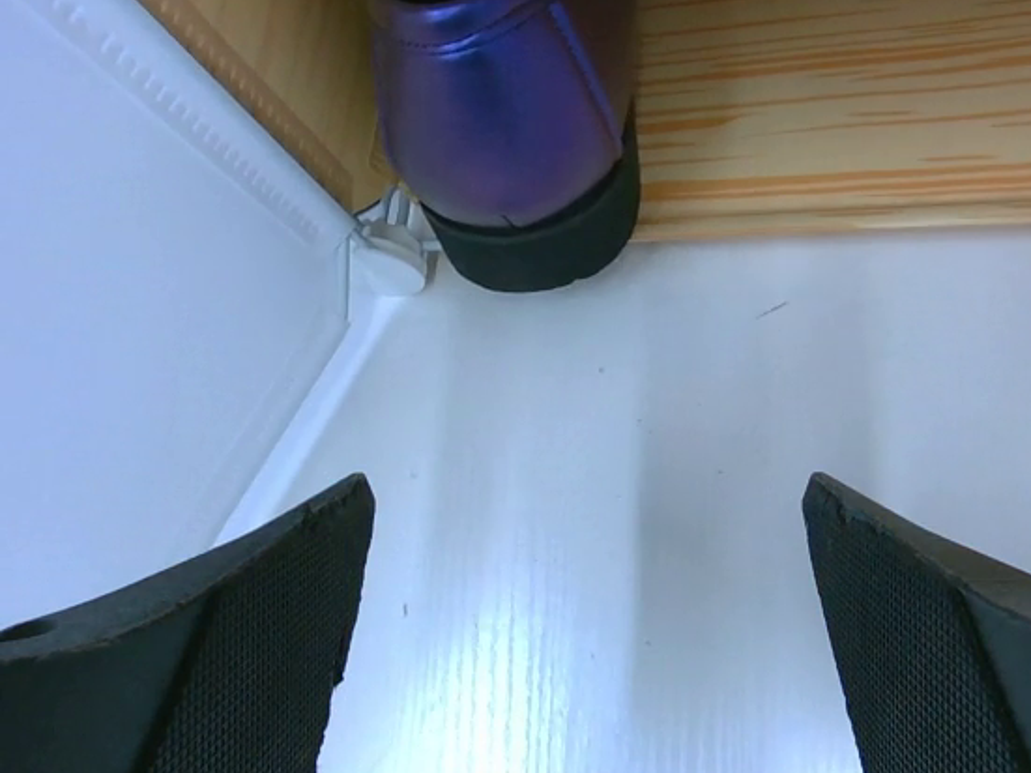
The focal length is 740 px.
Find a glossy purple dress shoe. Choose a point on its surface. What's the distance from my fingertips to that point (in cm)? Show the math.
Where the fingertips would meet: at (586, 493), depth ≈ 14.9 cm
Glossy purple dress shoe: at (506, 38), depth ≈ 17.0 cm
Ahead = object depth − fingertip depth = 17.0 − 14.9 = 2.1 cm
Right of the fingertips ≈ -1.9 cm
Down from the fingertips ≈ -10.3 cm
Total distance = √(ahead² + right² + down²) = √(2.1² + (-1.9)² + (-10.3)²) = 10.7 cm
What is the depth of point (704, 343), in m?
0.25
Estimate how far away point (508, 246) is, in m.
0.22
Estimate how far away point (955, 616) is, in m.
0.09
